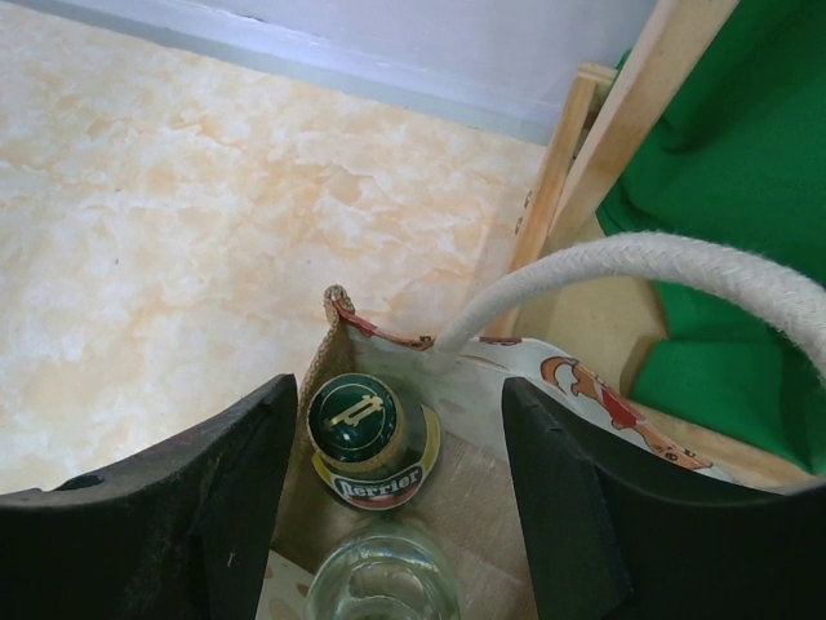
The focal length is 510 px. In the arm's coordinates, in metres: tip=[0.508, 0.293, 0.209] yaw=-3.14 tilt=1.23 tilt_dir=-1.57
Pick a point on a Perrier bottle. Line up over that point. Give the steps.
Perrier bottle: at (374, 435)
Spot straight below the gripper: (400, 382)
Offset right in the image ≈ -0.007 m
Offset up in the image ≈ -0.016 m
Image right, in the arm's axes = (cos(yaw), sin(yaw)) = (cos(-3.14), sin(-3.14)) = (-1.000, -0.002)
Image up, in the arm's axes = (-sin(yaw), cos(yaw)) = (0.002, -1.000)
Move = offset right · image right + offset up · image up = -0.007 · (-1.000, -0.002) + (-0.016) · (0.002, -1.000) = (0.007, 0.016) m
Target = tip + move = (0.508, 0.293) + (0.007, 0.016) = (0.515, 0.309) m
Distance to move = √(0.007² + 0.016²) = 0.017 m
Lined up already (within 0.02 m)? 0.017 < 0.02, so yes
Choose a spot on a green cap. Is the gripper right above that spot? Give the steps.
Green cap: at (354, 419)
Spot straight below the gripper: (400, 382)
Offset right in the image ≈ -0.013 m
Offset up in the image ≈ -0.011 m
Image right, in the arm's axes = (cos(yaw), sin(yaw)) = (cos(-3.14), sin(-3.14)) = (-1.000, -0.002)
Image up, in the arm's axes = (-sin(yaw), cos(yaw)) = (0.002, -1.000)
Move = offset right · image right + offset up · image up = -0.013 · (-1.000, -0.002) + (-0.011) · (0.002, -1.000) = (0.013, 0.011) m
Target = tip + move = (0.508, 0.293) + (0.013, 0.011) = (0.521, 0.304) m
Distance to move = √(0.013² + 0.011²) = 0.017 m
Lined up (within 0.02 m)? 0.017 < 0.02, so yes
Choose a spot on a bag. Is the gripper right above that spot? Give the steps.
Bag: at (480, 487)
Spot straight below the gripper: (400, 382)
Offset right in the image ≈ 0.048 m
Offset up in the image ≈ -0.024 m
Image right, in the arm's axes = (cos(yaw), sin(yaw)) = (cos(-3.14), sin(-3.14)) = (-1.000, -0.002)
Image up, in the arm's axes = (-sin(yaw), cos(yaw)) = (0.002, -1.000)
Move = offset right · image right + offset up · image up = 0.048 · (-1.000, -0.002) + (-0.024) · (0.002, -1.000) = (-0.048, 0.024) m
Target = tip + move = (0.508, 0.293) + (-0.048, 0.024) = (0.460, 0.317) m
Distance to move = √((-0.048)² + 0.024²) = 0.054 m
Lined up (within 0.02 m)? 0.054 ≥ 0.02, so no
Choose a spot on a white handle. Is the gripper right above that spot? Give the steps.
White handle: at (772, 291)
Spot straight below the gripper: (400, 382)
Offset right in the image ≈ 0.065 m
Offset up in the image ≈ 0.001 m
Image right, in the arm's axes = (cos(yaw), sin(yaw)) = (cos(-3.14), sin(-3.14)) = (-1.000, -0.002)
Image up, in the arm's axes = (-sin(yaw), cos(yaw)) = (0.002, -1.000)
Move = offset right · image right + offset up · image up = 0.065 · (-1.000, -0.002) + 0.001 · (0.002, -1.000) = (-0.065, -0.001) m
Target = tip + move = (0.508, 0.293) + (-0.065, -0.001) = (0.443, 0.292) m
Distance to move = √((-0.065)² + (-0.001)²) = 0.065 m
Lined up (within 0.02 m)? 0.065 ≥ 0.02, so no
